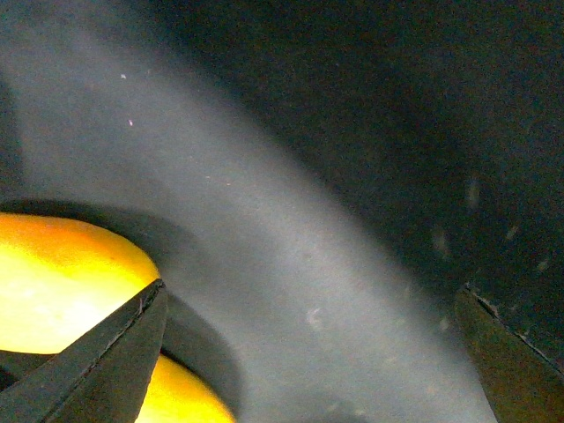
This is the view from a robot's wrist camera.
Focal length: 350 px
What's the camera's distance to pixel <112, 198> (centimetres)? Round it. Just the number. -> 18
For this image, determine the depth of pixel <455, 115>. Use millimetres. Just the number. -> 192
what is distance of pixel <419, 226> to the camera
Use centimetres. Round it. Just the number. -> 20
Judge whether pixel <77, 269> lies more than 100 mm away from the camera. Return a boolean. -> true
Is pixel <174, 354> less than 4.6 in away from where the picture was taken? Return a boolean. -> false
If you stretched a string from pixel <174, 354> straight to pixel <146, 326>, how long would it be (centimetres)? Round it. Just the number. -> 12
